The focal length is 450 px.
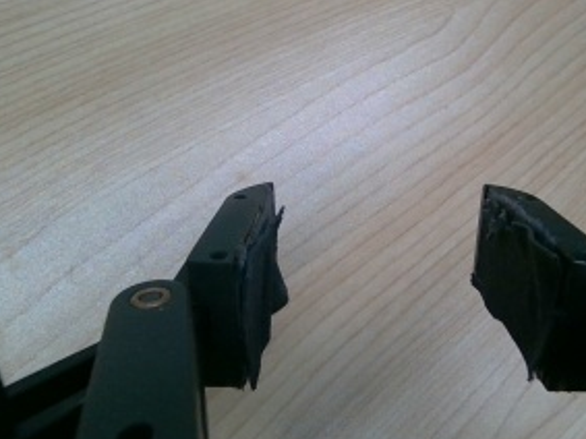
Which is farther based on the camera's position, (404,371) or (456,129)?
(456,129)

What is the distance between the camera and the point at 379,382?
0.135 meters

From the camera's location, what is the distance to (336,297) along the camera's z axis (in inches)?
5.45

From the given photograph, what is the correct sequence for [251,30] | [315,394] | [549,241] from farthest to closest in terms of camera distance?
[251,30] → [315,394] → [549,241]

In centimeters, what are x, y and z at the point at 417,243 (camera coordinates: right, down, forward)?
(4.2, 0.8, 14.8)

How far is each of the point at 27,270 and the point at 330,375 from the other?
87mm

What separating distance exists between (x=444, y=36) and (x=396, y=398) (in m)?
0.135

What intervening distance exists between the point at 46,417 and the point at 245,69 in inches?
4.55

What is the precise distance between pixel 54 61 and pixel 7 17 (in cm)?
1.8

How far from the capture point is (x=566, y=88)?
0.585 ft

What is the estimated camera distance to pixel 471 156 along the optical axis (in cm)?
16.0

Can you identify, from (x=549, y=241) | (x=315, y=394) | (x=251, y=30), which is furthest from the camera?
(x=251, y=30)

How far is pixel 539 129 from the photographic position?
17.0 centimetres

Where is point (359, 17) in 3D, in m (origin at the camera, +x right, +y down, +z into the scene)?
(0.025, -0.075, 0.164)

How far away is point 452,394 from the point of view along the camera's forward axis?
0.138 m

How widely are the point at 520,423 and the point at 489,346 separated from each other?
0.085 ft

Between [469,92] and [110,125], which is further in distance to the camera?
[469,92]

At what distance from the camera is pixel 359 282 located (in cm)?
14.1

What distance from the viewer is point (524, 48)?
179mm

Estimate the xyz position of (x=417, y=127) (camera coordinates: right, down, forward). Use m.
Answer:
(0.045, -0.033, 0.159)

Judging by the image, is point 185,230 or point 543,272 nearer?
point 543,272

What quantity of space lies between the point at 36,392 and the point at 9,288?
0.065 meters

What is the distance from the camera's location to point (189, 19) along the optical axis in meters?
0.150
